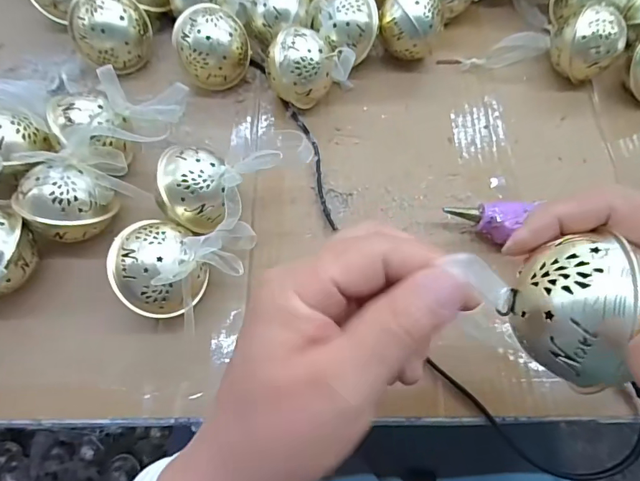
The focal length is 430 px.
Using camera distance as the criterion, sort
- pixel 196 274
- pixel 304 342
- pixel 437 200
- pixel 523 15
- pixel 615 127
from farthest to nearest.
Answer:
pixel 523 15
pixel 615 127
pixel 437 200
pixel 196 274
pixel 304 342

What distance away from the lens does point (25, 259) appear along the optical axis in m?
0.270

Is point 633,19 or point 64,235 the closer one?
point 64,235

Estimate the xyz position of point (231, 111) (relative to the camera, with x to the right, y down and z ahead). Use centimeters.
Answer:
(-7.4, -10.7, 36.0)

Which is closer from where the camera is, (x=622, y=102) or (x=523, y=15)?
(x=622, y=102)

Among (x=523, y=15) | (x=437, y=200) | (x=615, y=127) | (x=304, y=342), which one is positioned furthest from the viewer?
(x=523, y=15)

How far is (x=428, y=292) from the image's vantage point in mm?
139

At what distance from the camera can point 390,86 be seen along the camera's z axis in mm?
374

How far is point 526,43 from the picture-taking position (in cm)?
38.2

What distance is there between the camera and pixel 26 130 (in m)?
0.292

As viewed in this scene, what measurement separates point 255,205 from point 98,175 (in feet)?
0.351

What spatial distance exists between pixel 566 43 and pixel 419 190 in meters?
0.176

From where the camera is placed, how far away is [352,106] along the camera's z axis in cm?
36.6

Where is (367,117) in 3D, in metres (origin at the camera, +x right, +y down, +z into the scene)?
(0.040, -0.103, 0.361)

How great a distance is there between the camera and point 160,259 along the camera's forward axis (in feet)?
0.811

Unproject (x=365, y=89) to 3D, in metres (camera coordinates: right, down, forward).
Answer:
(0.039, -0.131, 0.373)

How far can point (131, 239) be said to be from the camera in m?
0.256

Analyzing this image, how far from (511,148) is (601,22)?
11.7 cm

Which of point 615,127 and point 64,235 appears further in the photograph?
point 615,127

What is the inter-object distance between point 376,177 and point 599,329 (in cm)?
21.7

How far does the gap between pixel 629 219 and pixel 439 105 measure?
0.786ft

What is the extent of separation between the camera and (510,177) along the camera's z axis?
0.340m

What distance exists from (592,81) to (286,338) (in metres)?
0.395
